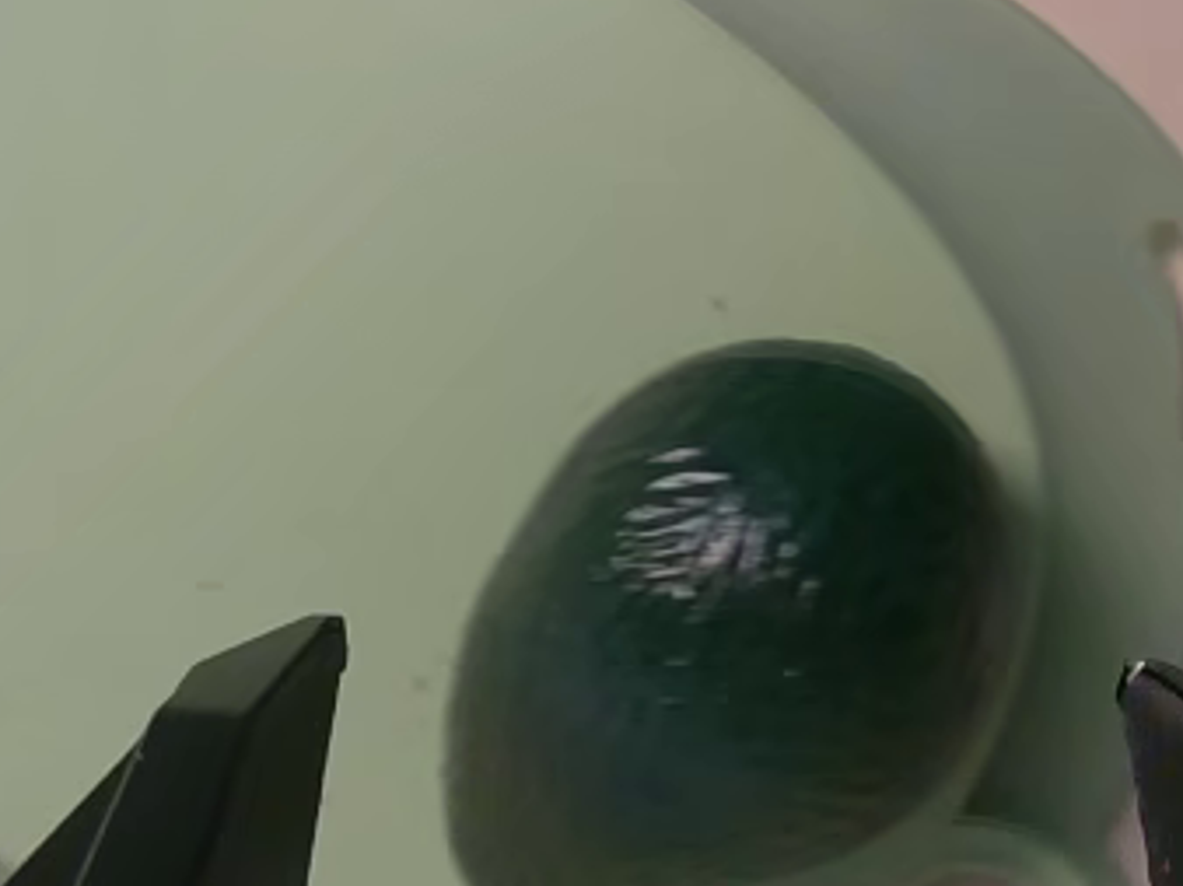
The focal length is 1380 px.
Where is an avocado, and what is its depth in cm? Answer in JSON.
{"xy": [736, 635], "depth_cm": 12.9}
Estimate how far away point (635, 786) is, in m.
0.141
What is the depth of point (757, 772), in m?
0.136
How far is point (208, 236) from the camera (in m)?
0.217
